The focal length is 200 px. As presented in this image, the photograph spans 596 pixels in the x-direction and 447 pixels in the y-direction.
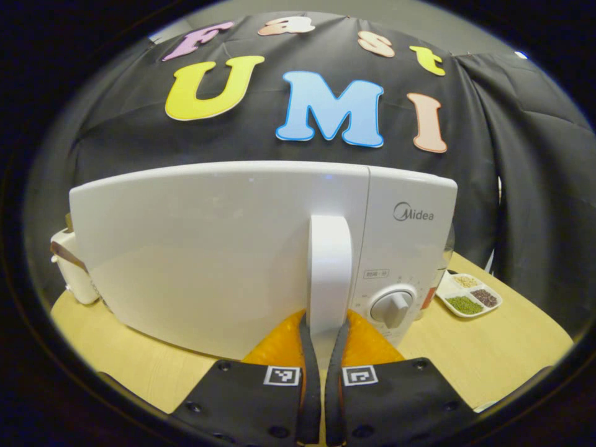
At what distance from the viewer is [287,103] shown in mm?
534

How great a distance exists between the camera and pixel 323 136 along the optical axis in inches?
22.90

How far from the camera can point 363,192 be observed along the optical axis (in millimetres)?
119

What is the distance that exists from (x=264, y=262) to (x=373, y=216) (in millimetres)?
83

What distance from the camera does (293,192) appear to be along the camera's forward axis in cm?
12.1

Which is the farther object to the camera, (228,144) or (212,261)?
(228,144)

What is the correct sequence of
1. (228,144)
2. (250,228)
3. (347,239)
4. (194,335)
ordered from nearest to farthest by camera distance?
(347,239), (250,228), (194,335), (228,144)

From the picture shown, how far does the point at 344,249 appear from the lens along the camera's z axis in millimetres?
104

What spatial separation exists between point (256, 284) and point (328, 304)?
2.39 inches

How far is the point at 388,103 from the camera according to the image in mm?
557

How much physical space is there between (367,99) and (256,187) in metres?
0.698

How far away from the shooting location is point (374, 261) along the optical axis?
0.440 ft

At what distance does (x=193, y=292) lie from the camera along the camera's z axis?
0.147 metres

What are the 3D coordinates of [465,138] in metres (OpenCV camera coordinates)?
(0.729, -0.452, 0.567)

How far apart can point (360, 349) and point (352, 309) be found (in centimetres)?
6.8

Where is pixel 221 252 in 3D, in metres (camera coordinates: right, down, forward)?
(-0.055, 0.024, 0.134)

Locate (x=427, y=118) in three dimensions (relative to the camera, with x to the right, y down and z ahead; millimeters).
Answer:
(508, -501, 571)

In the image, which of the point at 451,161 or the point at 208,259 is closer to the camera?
the point at 208,259

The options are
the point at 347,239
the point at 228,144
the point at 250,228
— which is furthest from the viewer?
the point at 228,144

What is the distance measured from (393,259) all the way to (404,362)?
9.1 centimetres

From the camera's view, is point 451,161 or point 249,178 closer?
point 249,178

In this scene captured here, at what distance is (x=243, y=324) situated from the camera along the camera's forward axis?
156 millimetres

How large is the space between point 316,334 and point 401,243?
96 mm
